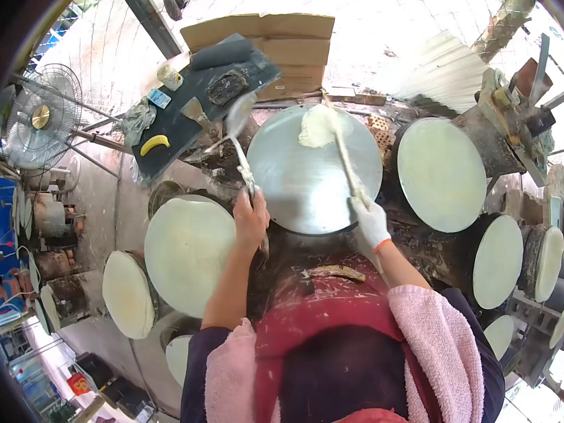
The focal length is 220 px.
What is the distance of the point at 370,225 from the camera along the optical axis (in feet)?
1.586

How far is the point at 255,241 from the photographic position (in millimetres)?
396

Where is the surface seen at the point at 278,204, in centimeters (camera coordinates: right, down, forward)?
(-1.1, -1.8, 61.0)

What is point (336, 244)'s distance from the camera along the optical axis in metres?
1.306

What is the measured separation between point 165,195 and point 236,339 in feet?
3.759

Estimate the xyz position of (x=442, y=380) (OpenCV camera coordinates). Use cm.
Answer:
(14.1, 15.3, 10.9)

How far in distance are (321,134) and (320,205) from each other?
0.204 meters

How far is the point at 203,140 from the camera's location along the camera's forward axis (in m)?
0.661

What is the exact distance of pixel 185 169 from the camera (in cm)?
146.0

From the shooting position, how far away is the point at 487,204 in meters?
1.251

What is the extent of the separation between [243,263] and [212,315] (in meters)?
0.125

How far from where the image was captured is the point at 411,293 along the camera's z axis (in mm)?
237

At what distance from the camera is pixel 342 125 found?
583mm

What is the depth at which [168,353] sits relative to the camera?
613 millimetres

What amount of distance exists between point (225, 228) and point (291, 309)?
1.082ft

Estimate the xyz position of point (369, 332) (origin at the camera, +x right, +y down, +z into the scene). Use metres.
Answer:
(0.096, 0.136, 0.202)

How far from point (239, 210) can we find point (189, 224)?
28.3cm

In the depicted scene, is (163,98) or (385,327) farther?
(163,98)

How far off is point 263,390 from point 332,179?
1.771ft
